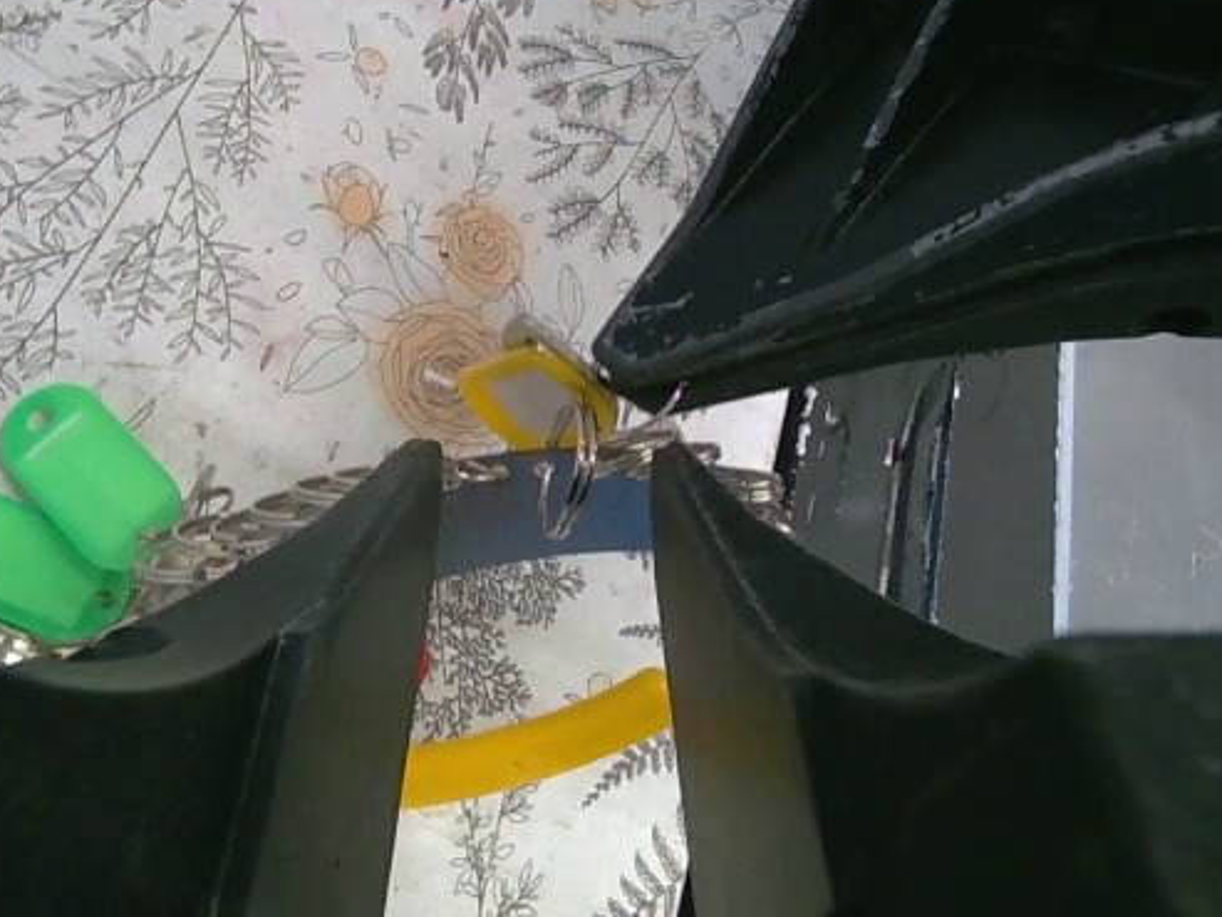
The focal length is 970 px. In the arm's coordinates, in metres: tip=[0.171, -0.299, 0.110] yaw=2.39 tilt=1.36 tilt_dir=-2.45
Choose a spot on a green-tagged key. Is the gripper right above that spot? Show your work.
Green-tagged key: pixel (65, 447)
Spot straight below the gripper: (502, 477)
Offset right in the image ≈ -0.065 m
Offset up in the image ≈ 0.016 m
Image right, in the arm's axes = (cos(yaw), sin(yaw)) = (cos(2.39), sin(2.39)) = (-0.731, 0.683)
Image up, in the arm's axes = (-sin(yaw), cos(yaw)) = (-0.683, -0.731)
Move = offset right × image right + offset up × image up = -0.065 × (-0.731, 0.683) + 0.016 × (-0.683, -0.731) = (0.037, -0.056) m
Goal = tip + move = (0.171, -0.299) + (0.037, -0.056) = (0.208, -0.355) m
Distance to move = √(0.037² + (-0.056)²) = 0.067 m
Lined up (within 0.02 m)? 0.067 ≥ 0.02, so no
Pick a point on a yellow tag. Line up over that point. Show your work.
Yellow tag: pixel (521, 390)
Spot straight below the gripper: (502, 477)
Offset right in the image ≈ 0.003 m
Offset up in the image ≈ 0.016 m
Image right, in the arm's axes = (cos(yaw), sin(yaw)) = (cos(2.39), sin(2.39)) = (-0.731, 0.683)
Image up, in the arm's axes = (-sin(yaw), cos(yaw)) = (-0.683, -0.731)
Move = offset right × image right + offset up × image up = 0.003 × (-0.731, 0.683) + 0.016 × (-0.683, -0.731) = (-0.013, -0.010) m
Goal = tip + move = (0.171, -0.299) + (-0.013, -0.010) = (0.158, -0.309) m
Distance to move = √((-0.013)² + (-0.010)²) = 0.016 m
Lined up already (within 0.02 m)? 0.016 < 0.02, so yes
